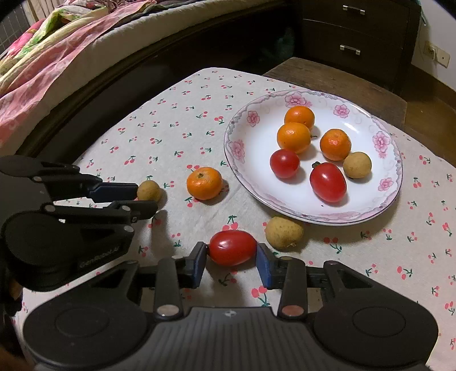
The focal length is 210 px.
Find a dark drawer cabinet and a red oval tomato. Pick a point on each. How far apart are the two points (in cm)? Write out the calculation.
Dark drawer cabinet: pixel (356, 43), depth ≈ 58.8 cm
Red oval tomato: pixel (232, 247), depth ≈ 13.8 cm
Difference across the image ≈ 86.3 cm
Depth difference = 58.8 - 13.8 = 45.0 cm
Straight-line distance = sqrt(difference across the image^2 + depth difference^2) = sqrt(86.3^2 + 45.0^2) = 97.3 cm
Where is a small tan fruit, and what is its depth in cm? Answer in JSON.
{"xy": [149, 190], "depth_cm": 19.9}
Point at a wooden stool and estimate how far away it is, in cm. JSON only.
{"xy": [328, 77], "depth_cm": 33.4}
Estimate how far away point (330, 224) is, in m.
0.140
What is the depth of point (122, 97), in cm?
32.6
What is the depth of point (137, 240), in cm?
19.5
